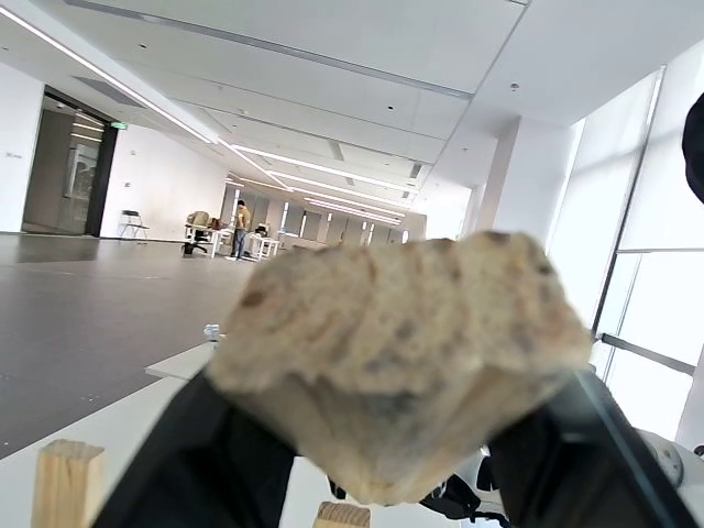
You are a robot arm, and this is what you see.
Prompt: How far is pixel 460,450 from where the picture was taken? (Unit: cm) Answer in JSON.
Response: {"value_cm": 6.7}

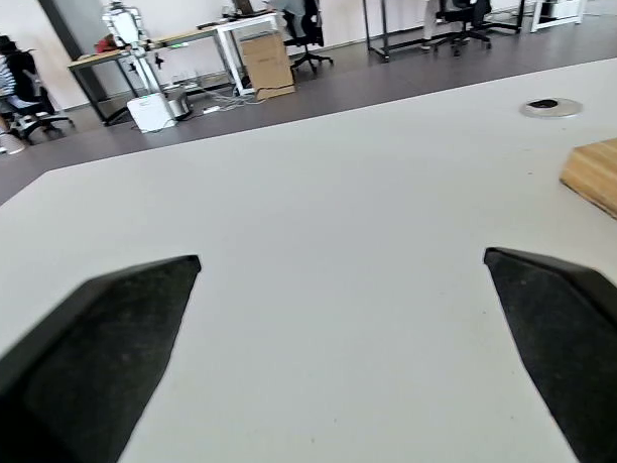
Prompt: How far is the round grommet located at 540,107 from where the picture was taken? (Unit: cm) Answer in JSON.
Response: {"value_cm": 37.2}

